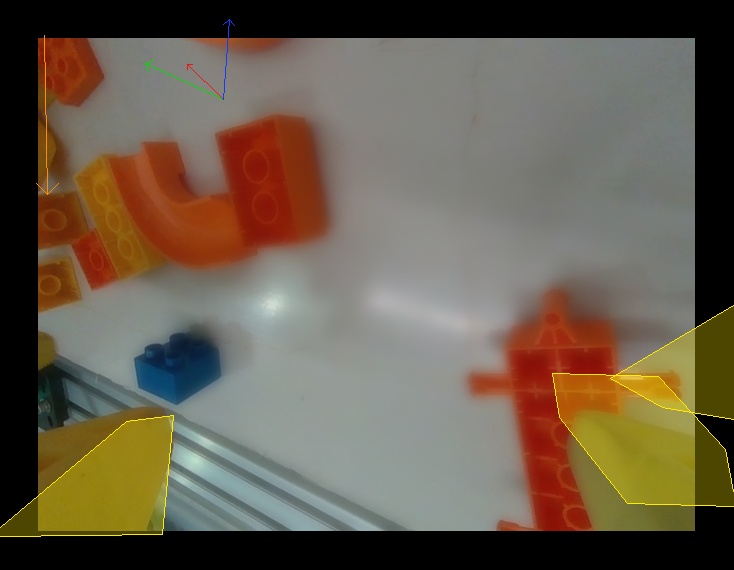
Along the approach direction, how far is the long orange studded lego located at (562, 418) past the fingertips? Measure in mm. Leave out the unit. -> 28
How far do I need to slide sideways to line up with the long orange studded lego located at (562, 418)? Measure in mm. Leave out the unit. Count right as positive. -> 62
